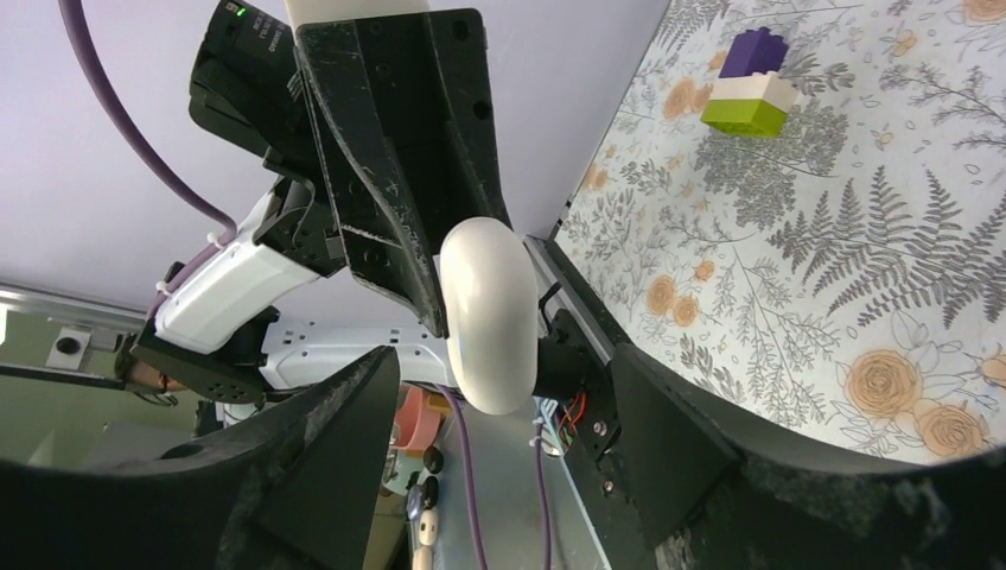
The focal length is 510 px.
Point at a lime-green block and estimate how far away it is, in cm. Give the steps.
Pixel: (745, 118)
Edge pixels: (701, 117), (785, 117)
Span in the image = 785 − 701 = 84 px
Physical span ≈ 6.8 cm
Distance = focal length × physical span / span in the image = 510 × 6.8 / 84 = 41.3 cm
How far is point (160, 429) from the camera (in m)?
2.407
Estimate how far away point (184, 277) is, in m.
0.421
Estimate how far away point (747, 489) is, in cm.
6.5
